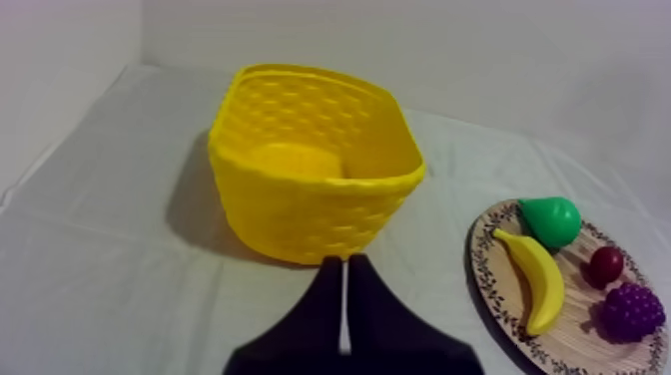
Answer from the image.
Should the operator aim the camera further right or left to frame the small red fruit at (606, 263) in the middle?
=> right
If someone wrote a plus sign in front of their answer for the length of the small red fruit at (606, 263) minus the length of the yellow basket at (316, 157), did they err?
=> yes
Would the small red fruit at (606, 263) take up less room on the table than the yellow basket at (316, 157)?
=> yes
